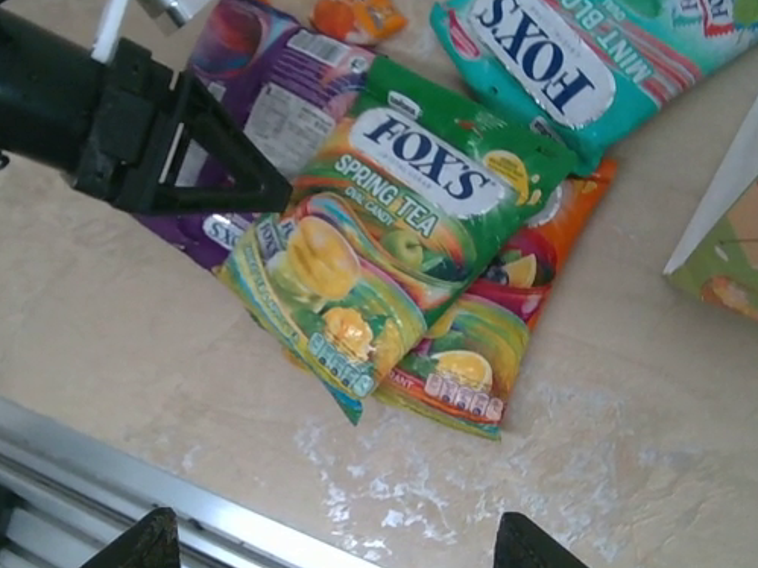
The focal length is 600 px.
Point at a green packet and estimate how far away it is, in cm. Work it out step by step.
Location: (416, 189)
Opposite edges: (290, 349), (479, 106)
Size in pixels = √((479 − 290)² + (349 − 106)²) = 308 px
Real size ≈ 16.1 cm
Distance from the camera = focal length × real size / size in pixels = 600 × 16.1 / 308 = 31.4 cm
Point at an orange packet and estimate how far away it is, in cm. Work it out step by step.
Location: (359, 14)
Opposite edges: (313, 12), (400, 12)
Size in pixels = 400 − 313 = 87 px
Real size ≈ 5.4 cm
Distance from the camera = focal length × real size / size in pixels = 600 × 5.4 / 87 = 37.2 cm
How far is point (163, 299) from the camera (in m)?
0.401
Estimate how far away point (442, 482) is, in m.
0.326
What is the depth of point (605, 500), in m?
0.299
